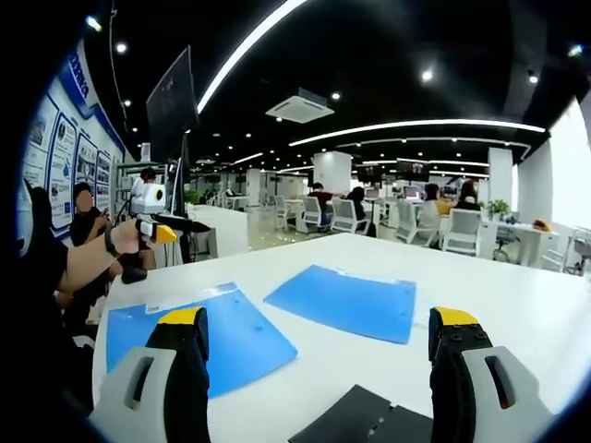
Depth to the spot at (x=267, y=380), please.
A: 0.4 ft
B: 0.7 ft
B
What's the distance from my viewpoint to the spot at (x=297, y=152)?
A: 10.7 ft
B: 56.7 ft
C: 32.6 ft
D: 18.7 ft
D
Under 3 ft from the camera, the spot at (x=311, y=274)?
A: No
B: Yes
B
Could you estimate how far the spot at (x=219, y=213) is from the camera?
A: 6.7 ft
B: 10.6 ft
A
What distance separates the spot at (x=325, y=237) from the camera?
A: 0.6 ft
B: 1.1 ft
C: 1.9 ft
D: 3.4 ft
D
